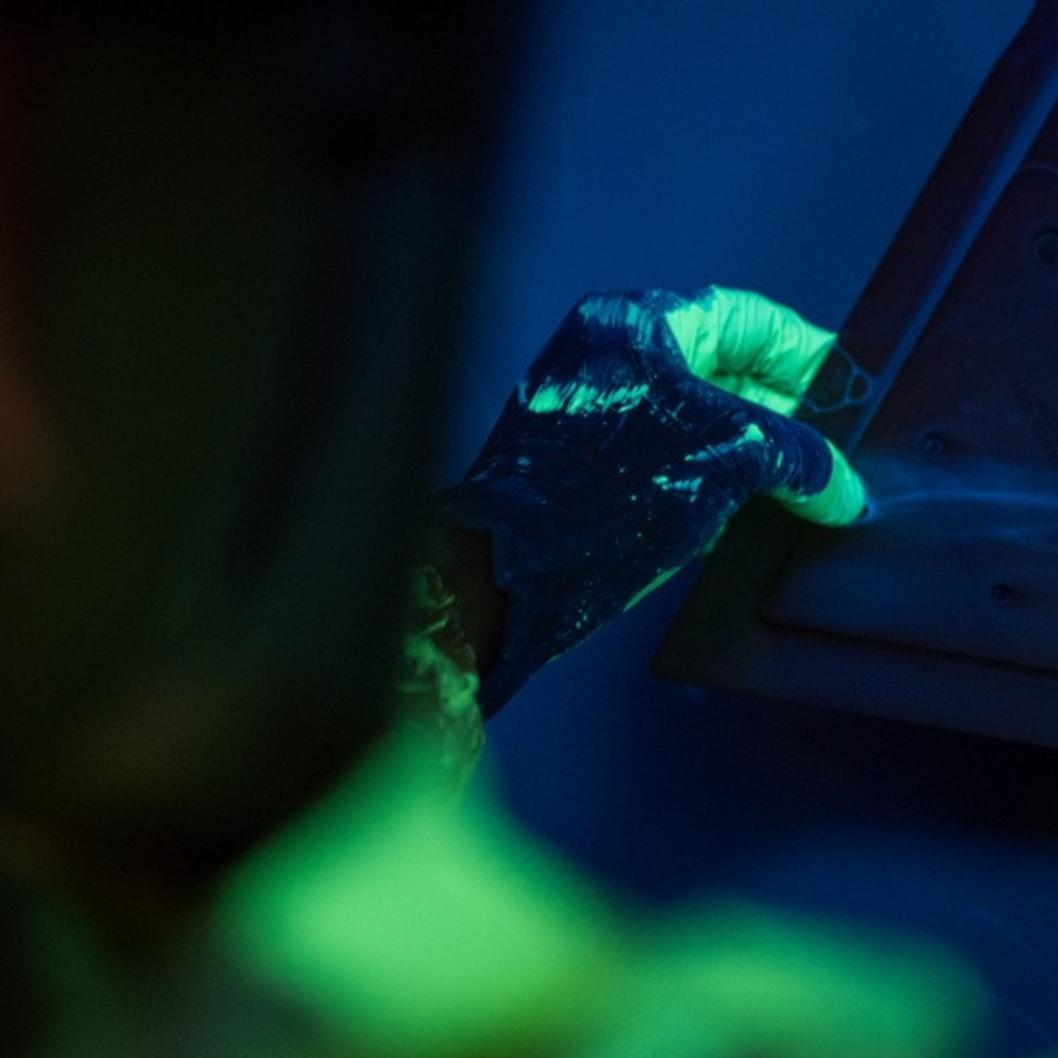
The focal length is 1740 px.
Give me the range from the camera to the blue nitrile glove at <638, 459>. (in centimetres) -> 60.9 cm
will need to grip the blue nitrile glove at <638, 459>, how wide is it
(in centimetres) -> 8.9 cm
